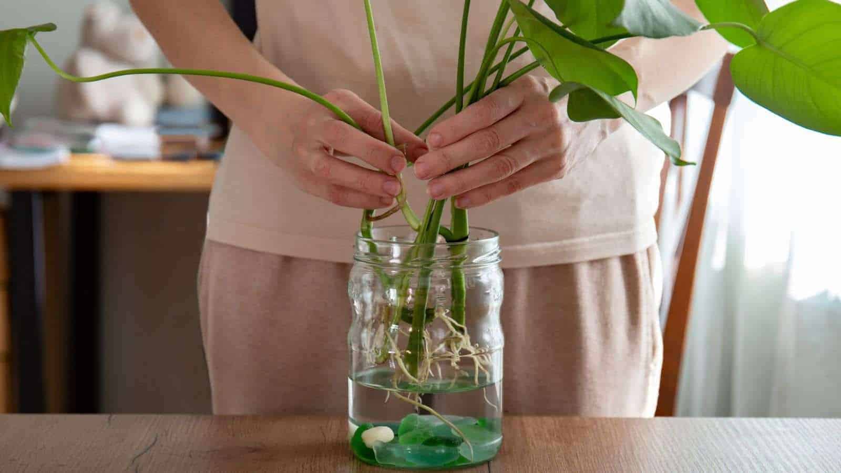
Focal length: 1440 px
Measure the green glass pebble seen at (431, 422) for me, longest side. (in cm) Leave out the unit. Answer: 5.3
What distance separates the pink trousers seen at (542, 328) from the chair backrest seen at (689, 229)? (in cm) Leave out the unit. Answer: 31.4
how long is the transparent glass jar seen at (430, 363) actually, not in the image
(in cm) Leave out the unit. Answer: 16.6
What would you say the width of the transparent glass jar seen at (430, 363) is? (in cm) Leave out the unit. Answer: 10.5
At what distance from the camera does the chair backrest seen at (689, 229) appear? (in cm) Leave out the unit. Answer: 151.6
